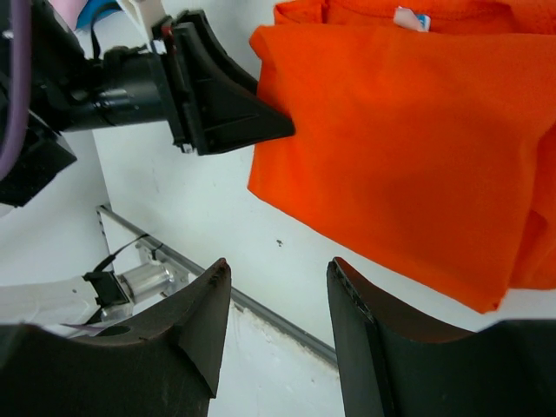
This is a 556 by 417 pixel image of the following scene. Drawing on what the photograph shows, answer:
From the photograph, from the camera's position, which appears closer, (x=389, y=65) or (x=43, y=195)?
(x=389, y=65)

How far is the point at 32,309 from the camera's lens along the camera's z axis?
0.457 meters

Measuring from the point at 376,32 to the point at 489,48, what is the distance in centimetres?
6.9

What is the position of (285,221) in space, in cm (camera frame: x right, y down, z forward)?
(0.4, 1.2, 39.5)

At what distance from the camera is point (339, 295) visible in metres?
0.116

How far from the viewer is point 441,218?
9.10 inches

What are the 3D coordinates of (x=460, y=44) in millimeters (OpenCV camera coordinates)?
(102, -95, 194)

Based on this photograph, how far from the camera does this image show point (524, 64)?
0.178 m

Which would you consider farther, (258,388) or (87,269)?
(87,269)

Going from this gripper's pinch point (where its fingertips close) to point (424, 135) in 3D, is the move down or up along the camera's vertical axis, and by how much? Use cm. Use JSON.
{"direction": "up", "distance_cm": 7.2}

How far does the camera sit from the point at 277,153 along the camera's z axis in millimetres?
316

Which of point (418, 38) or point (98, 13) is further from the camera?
point (98, 13)

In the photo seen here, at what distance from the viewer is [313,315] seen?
1.367ft

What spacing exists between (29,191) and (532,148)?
360mm

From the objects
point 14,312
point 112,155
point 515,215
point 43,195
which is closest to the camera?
point 515,215

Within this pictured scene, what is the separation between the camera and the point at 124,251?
32.03 inches

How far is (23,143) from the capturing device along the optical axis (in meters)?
0.248

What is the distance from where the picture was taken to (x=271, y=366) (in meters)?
0.514

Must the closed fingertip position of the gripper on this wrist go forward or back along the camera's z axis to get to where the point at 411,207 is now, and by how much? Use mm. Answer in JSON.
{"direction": "forward", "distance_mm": 94}

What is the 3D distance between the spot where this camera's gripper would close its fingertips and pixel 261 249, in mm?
300

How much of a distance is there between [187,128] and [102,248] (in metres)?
0.812

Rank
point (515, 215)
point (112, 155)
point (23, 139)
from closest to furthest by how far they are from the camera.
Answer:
1. point (515, 215)
2. point (23, 139)
3. point (112, 155)

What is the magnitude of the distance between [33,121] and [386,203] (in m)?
0.268

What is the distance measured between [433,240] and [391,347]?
0.197 meters

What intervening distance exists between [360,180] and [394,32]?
0.336 ft

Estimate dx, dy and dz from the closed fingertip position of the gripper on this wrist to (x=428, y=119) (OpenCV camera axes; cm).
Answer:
(9.4, -8.1, 6.5)

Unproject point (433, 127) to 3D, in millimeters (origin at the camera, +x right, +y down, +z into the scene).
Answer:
(95, -53, 214)
